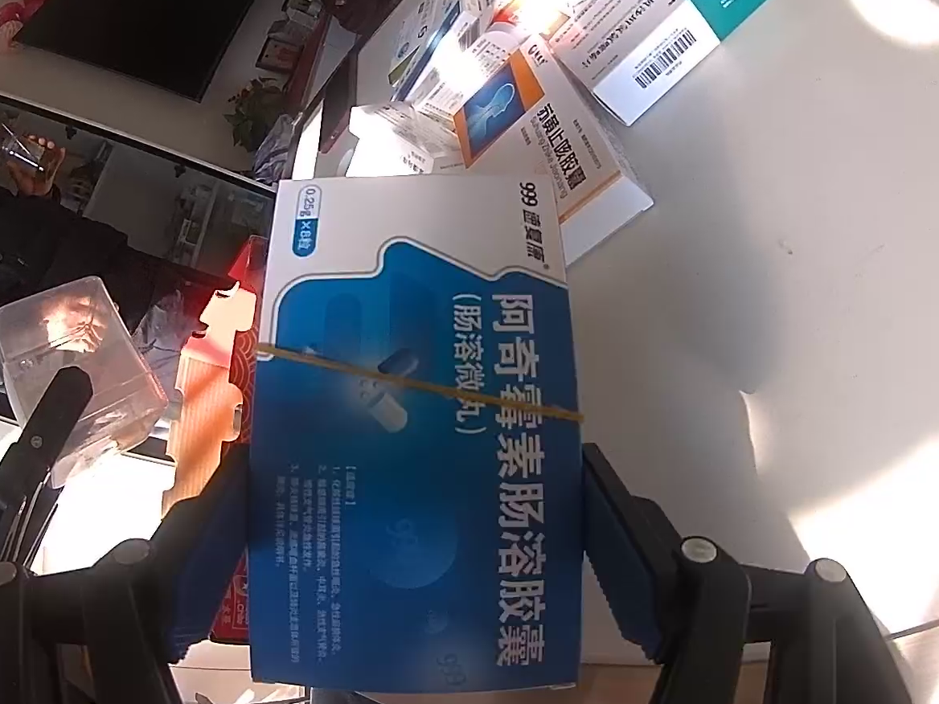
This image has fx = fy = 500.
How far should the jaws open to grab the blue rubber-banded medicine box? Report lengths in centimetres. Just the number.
7.2
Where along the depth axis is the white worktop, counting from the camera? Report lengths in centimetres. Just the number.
11.9
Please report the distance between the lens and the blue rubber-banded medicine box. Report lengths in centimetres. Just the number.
10.4
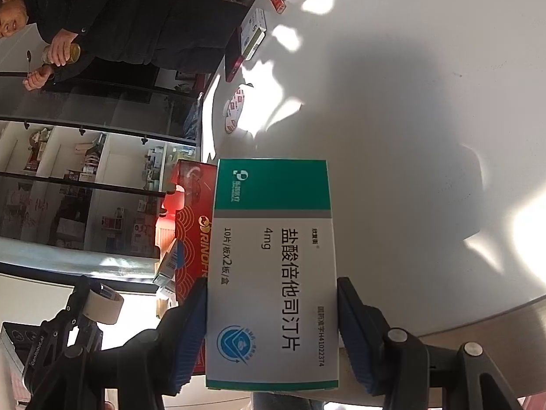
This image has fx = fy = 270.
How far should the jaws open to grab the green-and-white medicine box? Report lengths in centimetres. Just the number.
5.9
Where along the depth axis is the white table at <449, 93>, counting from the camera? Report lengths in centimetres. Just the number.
12.5
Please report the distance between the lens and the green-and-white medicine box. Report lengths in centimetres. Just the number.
11.9
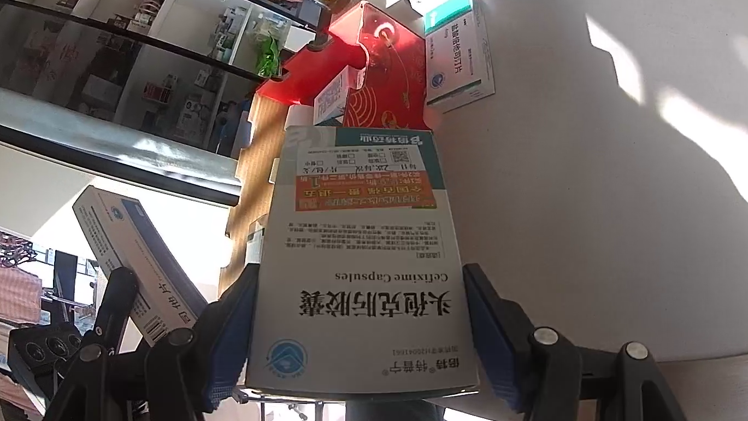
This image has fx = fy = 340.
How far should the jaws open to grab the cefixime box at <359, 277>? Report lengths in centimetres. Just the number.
6.9
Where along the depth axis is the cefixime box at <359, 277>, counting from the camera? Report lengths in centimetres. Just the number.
10.6
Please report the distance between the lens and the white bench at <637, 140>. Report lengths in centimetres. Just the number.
14.1
